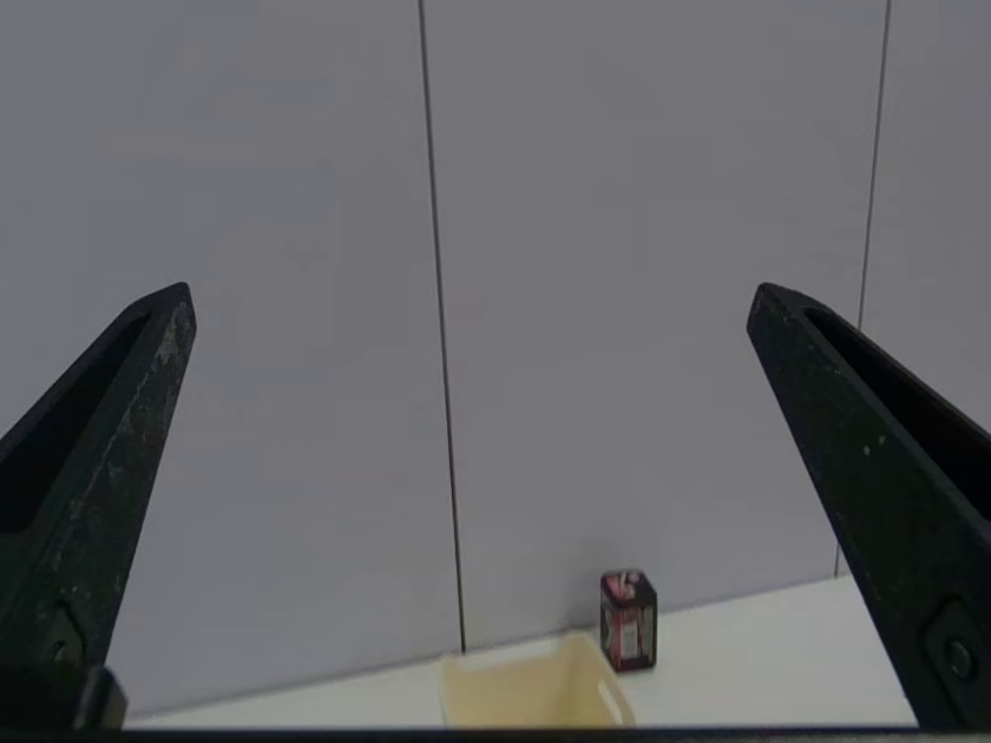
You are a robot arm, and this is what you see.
Before I do anything, I need to know how wide the dark box is. (Unit: millimetres) No need to be exact. Number only.
49
Length of the dark box in millimetres? No need to be exact. Number only.
88
The dark box or the bin, which one's closer?
bin
Not the pixel distance, the real one: how far is the bin at [533, 686] from the dark box at [629, 619] in millimetres? No need to be exact. Number only.
139
